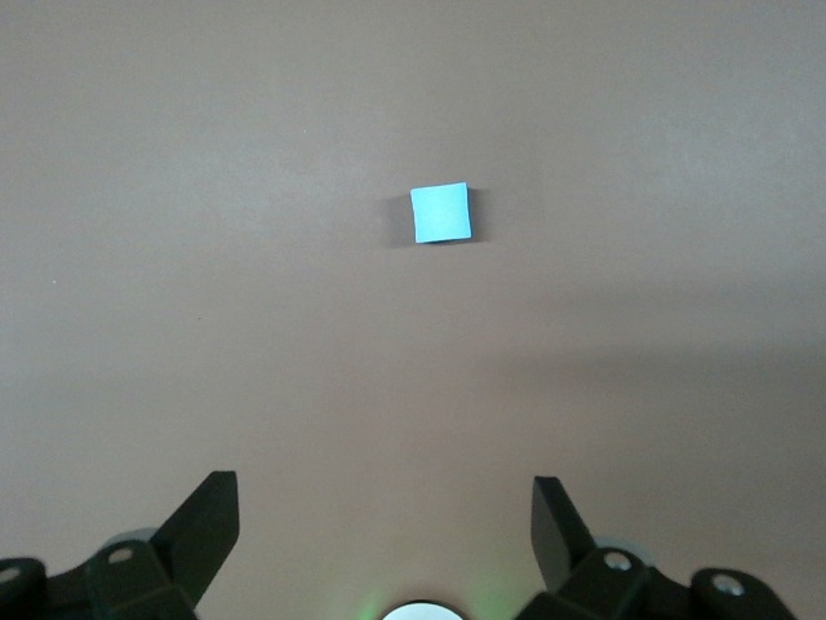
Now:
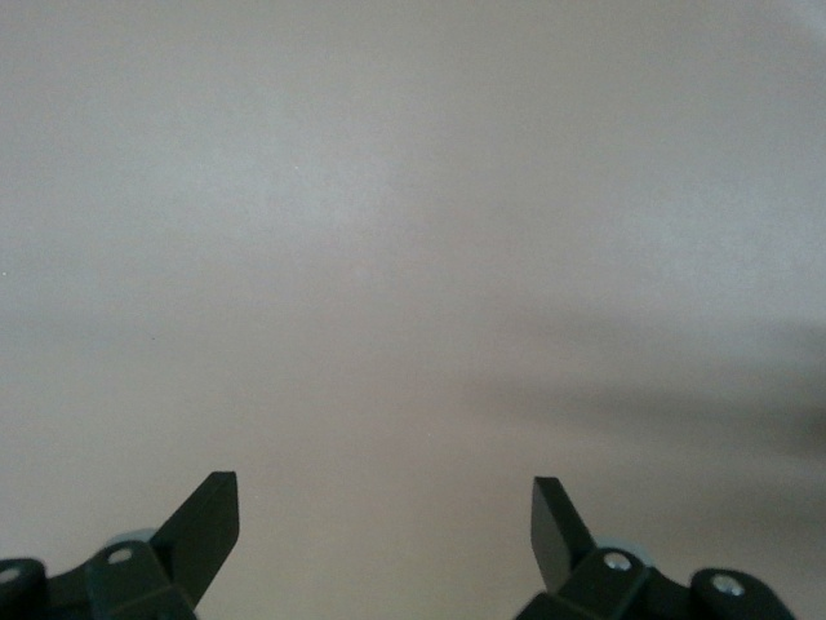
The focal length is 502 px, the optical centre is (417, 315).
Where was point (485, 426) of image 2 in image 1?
[523, 345]
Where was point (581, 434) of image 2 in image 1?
[615, 336]
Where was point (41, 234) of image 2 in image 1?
[81, 237]
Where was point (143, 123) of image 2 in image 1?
[155, 115]
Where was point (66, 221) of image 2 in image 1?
[101, 221]
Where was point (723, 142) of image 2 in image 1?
[709, 28]
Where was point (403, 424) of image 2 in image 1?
[445, 356]
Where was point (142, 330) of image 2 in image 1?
[188, 310]
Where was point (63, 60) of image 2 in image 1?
[71, 69]
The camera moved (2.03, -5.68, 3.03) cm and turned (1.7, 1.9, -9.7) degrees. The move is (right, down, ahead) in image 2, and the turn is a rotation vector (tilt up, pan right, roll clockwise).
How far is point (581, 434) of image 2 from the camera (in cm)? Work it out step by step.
Match in image 1: (615, 336)
Lens distortion: small
Without the rotation = (615, 336) rotated by (-1.7, -1.9, 9.7) degrees = (589, 382)
Parallax in y = 382 − 434 = -52 px
Pixels from centre = 382 − 315 = 67 px
Depth = (focal length × move down − pixels from centre × move ahead) ÷ parallax = (502 × (-5.68) − 67 × 3.03) ÷ (-52) = (-2851.36 − 203.01) ÷ (-52) = -3054.37 ÷ (-52) = 58.7 cm
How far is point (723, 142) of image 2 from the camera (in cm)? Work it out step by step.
Match in image 1: (709, 28)
Lens distortion: small
Without the rotation = (709, 28) rotated by (-1.7, -1.9, 9.7) degrees = (724, 102)
Parallax in y = 102 − 142 = -40 px
Pixels from centre = 102 − 315 = -213 px
Depth = (focal length × move down − pixels from centre × move ahead) ÷ parallax = (502 × (-5.68) − (-213) × 3.03) ÷ (-40) = (-2851.36 − (-645.39)) ÷ (-40) = -2205.97 ÷ (-40) = 55.1 cm
